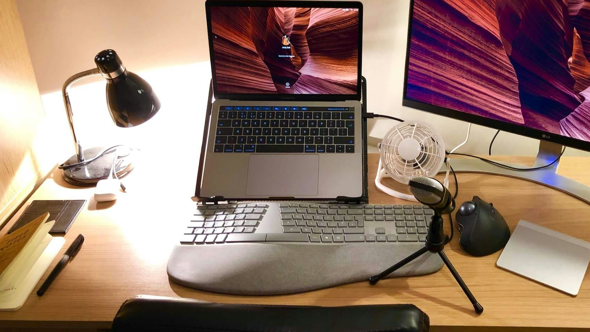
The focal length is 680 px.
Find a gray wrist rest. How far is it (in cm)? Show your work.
Pixel: (290, 265)
Edge pixels: (168, 269), (441, 260)
Size in pixels = √((441 − 168)² + (269 − 260)²) = 273 px
Real size ≈ 46.5 cm
Depth = focal length × real size ÷ size in pixels = 680 × 46.5 ÷ 273 = 115.8 cm
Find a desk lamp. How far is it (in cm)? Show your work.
Pixel: (123, 114)
Edge pixels: (86, 184), (117, 54)
Size in pixels = √((117 − 86)² + (184 − 54)²) = 134 px
Real size ≈ 25.4 cm
Depth = focal length × real size ÷ size in pixels = 680 × 25.4 ÷ 134 = 128.9 cm
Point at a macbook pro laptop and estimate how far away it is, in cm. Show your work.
Pixel: (285, 100)
Edge pixels: (283, 198), (286, 1)
Size in pixels = √((286 − 283)² + (198 − 1)²) = 197 px
Real size ≈ 39.2 cm
Depth = focal length × real size ÷ size in pixels = 680 × 39.2 ÷ 197 = 135.3 cm
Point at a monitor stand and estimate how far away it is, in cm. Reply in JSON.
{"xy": [564, 186], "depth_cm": 135.8}
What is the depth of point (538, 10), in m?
1.204
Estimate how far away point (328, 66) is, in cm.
136.7
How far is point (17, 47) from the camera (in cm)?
135.2
